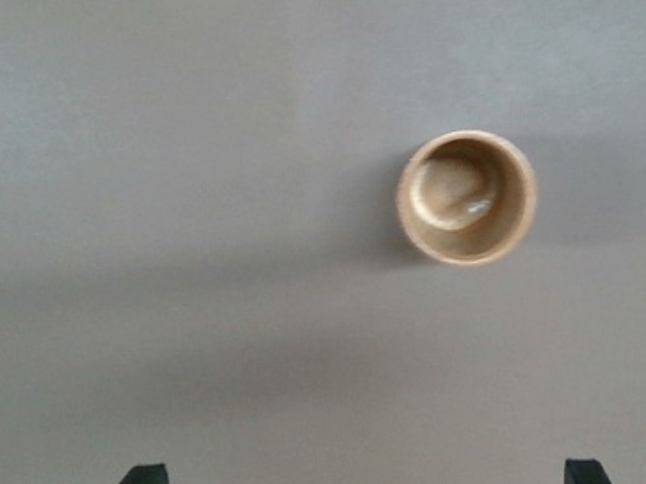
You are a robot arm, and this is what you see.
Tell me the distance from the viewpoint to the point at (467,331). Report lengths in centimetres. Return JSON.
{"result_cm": 53}
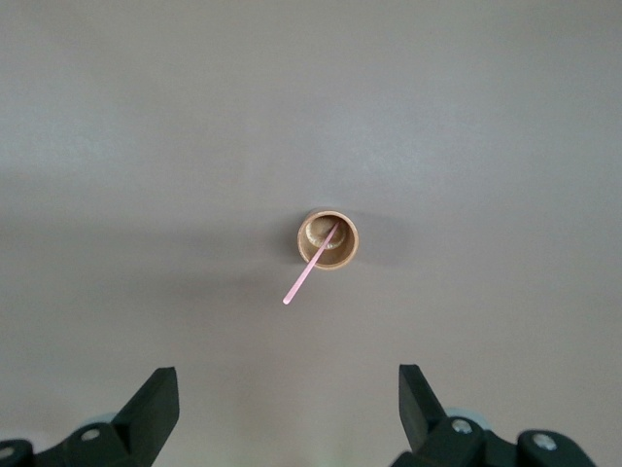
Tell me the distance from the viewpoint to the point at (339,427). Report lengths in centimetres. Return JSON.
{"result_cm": 68}
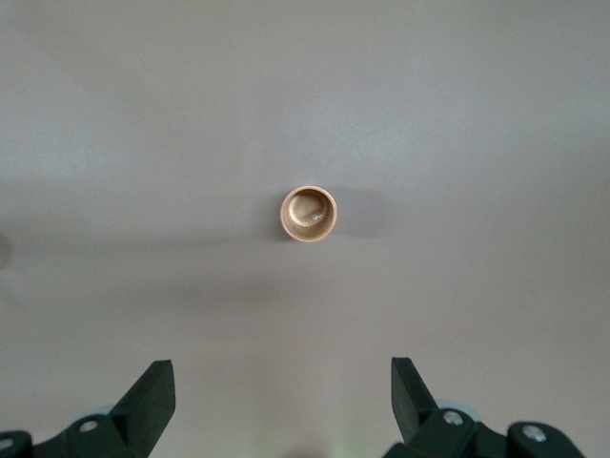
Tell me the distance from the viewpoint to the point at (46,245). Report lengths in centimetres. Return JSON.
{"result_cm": 66}
